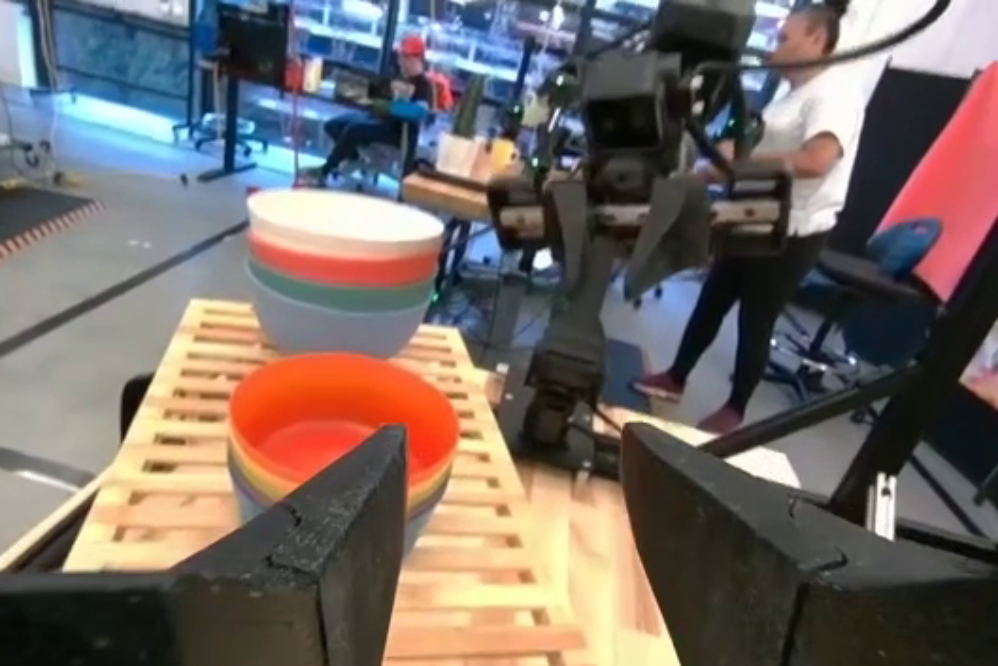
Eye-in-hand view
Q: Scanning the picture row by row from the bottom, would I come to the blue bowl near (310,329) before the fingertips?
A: No.
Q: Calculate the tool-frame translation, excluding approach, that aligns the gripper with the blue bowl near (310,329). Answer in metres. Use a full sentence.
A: In the end effector's frame, pointing the fingers straight at the blue bowl near (310,329) calls for a shift of 0.121 m left and 0.084 m down.
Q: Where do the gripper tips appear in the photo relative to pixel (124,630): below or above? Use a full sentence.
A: In the photo, the gripper tips are above pixel (124,630).
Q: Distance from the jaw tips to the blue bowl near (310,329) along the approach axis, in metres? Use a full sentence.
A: The forward distance from the fingertips along the gripper's pointing direction to the blue bowl near (310,329) is 0.324 m.
